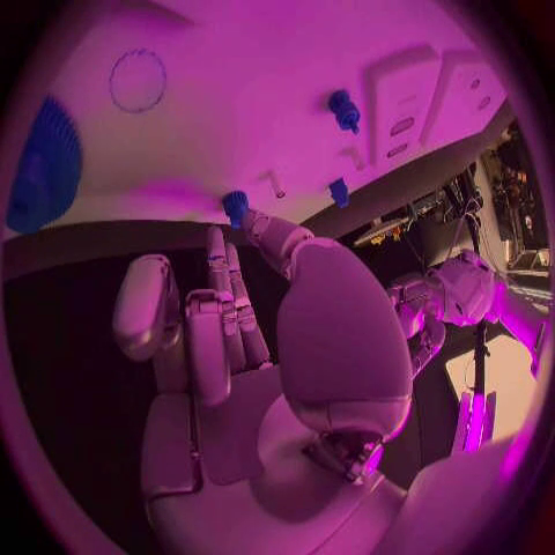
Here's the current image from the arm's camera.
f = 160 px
Prompt: Please tell me the depth of the surface at (274,161) as seen from the camera. Answer in centimetres. Roughly is fine. Return JSON.
Response: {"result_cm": 11}

Prompt: Of the two, the surface at (302,197) and the surface at (368,140), which is closest to the camera? Return JSON.
Response: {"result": "surface at (368,140)"}

Prompt: Quick one: depth of the surface at (260,125), in centimetres? Roughly is fine. Return JSON.
Response: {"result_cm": 7}

Prompt: In terms of depth, which comes first from the camera: the surface at (301,184) or the surface at (163,127)? Return JSON.
Response: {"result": "surface at (163,127)"}

Prompt: Depth estimate for the surface at (244,109), please. Answer in centimetres. Roughly is fine. Return JSON.
Response: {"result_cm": 6}

Prompt: Judging from the image, how far is the surface at (244,109) from the surface at (301,184), in centimetres? Roughly is fine. Return JSON.
Response: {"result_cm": 10}

